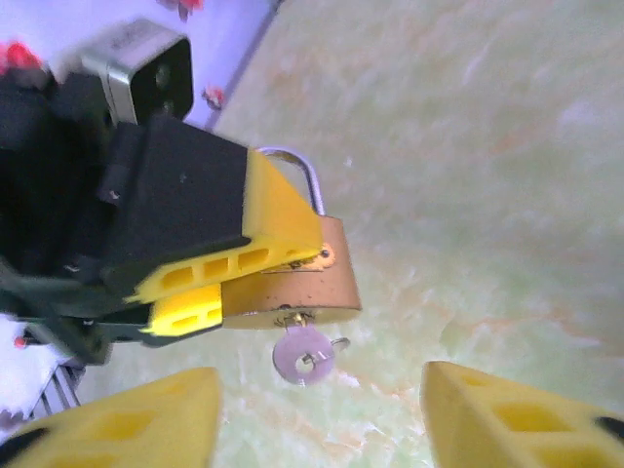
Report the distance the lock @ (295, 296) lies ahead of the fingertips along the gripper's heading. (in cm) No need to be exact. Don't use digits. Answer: Four centimetres.
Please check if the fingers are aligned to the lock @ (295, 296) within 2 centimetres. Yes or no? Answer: Yes.
